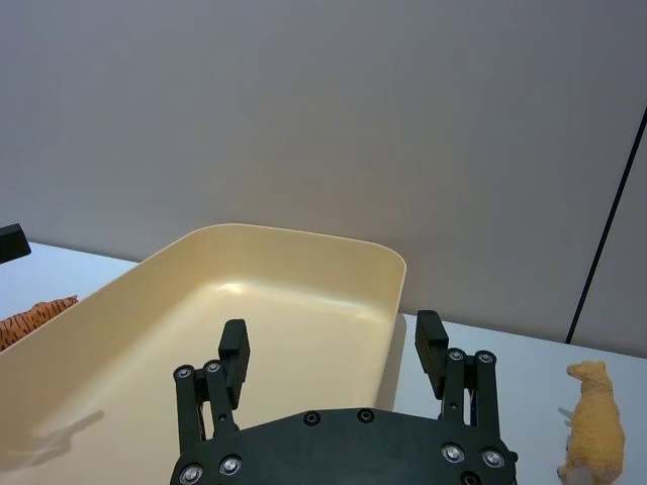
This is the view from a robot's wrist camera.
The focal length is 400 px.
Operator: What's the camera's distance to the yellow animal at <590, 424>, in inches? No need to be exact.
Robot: 10 in
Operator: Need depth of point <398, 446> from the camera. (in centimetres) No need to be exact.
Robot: 11 cm
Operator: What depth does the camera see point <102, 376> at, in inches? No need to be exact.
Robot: 14 in
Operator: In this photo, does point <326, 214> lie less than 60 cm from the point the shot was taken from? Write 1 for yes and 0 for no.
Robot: 1
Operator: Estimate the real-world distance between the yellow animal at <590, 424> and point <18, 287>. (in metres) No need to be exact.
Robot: 0.61 m
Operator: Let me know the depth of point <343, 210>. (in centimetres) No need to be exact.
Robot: 44 cm
